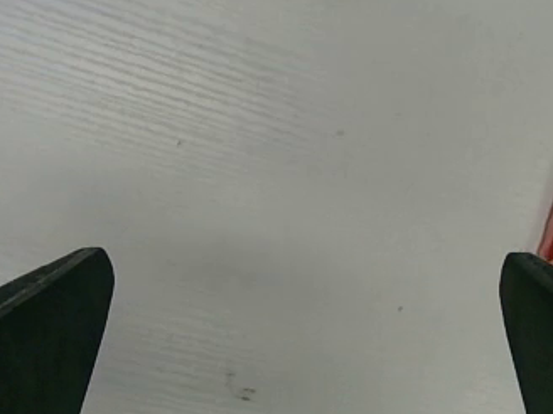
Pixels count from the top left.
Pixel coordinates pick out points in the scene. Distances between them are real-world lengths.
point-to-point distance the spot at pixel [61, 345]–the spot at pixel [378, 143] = 8.5 in
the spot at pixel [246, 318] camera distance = 12.2 in
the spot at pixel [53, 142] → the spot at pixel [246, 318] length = 4.5 in
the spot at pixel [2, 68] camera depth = 10.9 in
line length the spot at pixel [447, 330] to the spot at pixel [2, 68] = 9.4 in
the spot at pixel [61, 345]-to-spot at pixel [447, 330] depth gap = 8.1 in
